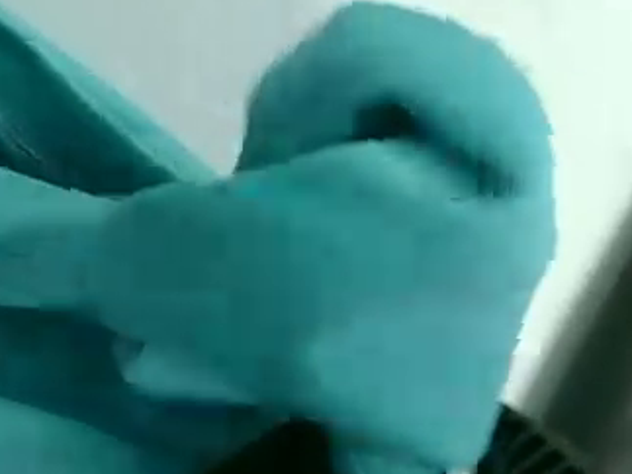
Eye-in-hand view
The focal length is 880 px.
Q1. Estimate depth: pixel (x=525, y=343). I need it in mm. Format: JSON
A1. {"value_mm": 222}

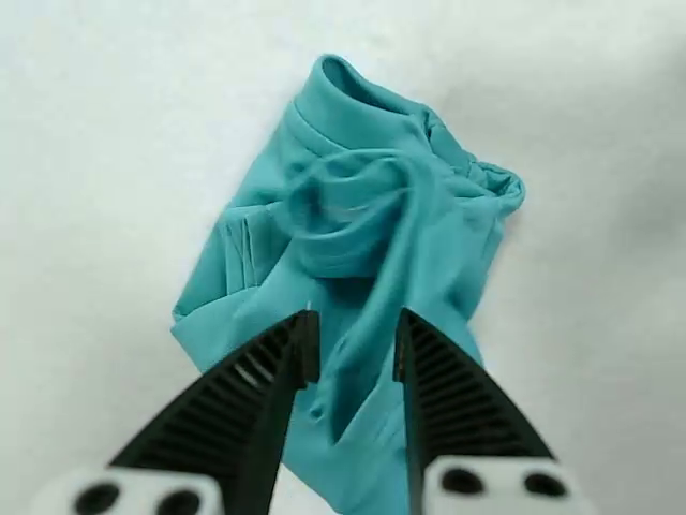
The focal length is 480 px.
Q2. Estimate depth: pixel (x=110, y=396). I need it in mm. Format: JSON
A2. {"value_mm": 253}

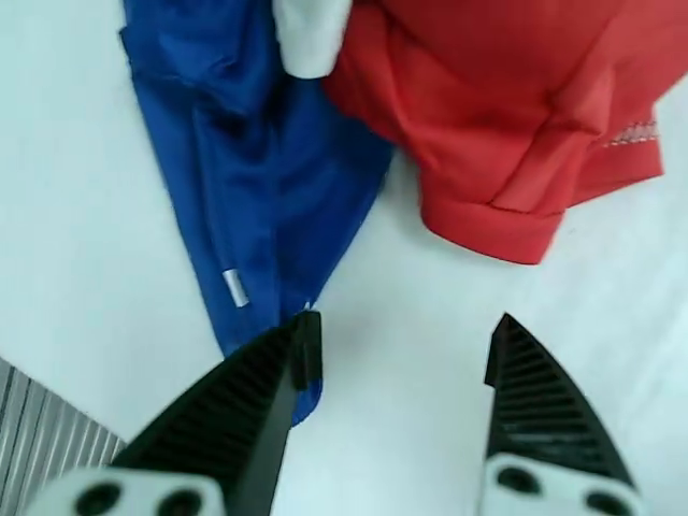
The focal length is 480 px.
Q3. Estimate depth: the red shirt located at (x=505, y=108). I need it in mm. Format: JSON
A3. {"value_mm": 136}

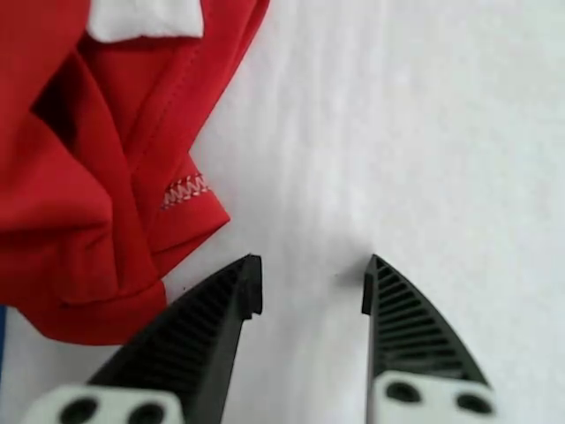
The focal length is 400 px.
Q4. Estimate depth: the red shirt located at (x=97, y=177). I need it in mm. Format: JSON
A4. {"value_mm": 110}

